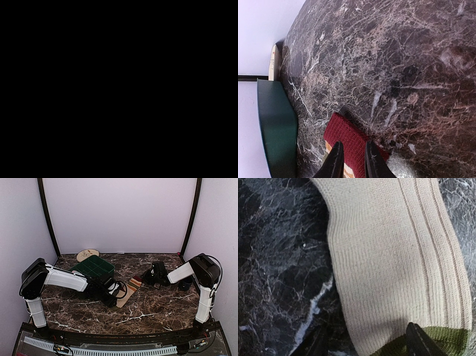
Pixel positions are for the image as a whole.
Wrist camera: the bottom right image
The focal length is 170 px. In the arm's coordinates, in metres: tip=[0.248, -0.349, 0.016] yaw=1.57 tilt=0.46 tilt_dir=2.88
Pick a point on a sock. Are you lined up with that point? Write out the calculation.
Sock: pixel (392, 246)
Spot straight below the gripper: (367, 333)
Gap right in the picture ~ 0.015 m
Gap up in the picture ~ 0.051 m
Picture right, in the arm's axes = (cos(yaw), sin(yaw)) = (cos(1.57), sin(1.57)) = (0.001, 1.000)
Picture up, in the arm's axes = (-sin(yaw), cos(yaw)) = (-1.000, 0.001)
Move = gap right * picture right + gap up * picture up = 0.015 * (0.001, 1.000) + 0.051 * (-1.000, 0.001) = (-0.051, 0.015) m
Goal = tip + move = (0.248, -0.349) + (-0.051, 0.015) = (0.197, -0.334) m
Length of the move = sqrt((-0.051)**2 + 0.015**2) = 0.053 m
Lined up (within 0.02 m)? 0.053 >= 0.02, so no
